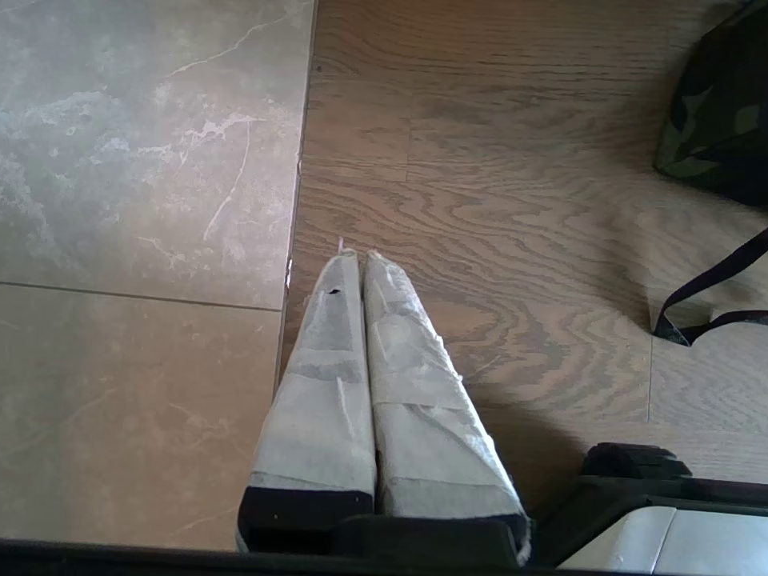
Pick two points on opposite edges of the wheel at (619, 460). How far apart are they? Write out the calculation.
Actual size ≈ 10.0 cm
Opposite edges: (585, 458), (684, 464)
Size in the image = √((684 − 585)² + (464 − 458)²) = 99 px
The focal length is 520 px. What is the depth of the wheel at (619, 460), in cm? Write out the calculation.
Distance from the camera = focal length × actual size / size in the image = 520 × 10.0 / 99 = 52.5 cm
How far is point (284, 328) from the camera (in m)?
0.607
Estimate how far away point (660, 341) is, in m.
0.612
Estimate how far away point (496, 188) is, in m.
0.626
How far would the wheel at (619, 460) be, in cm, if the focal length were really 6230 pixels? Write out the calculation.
Distance from the camera = focal length × actual size / size in the image = 6230 × 10.0 / 99 = 629.3 cm
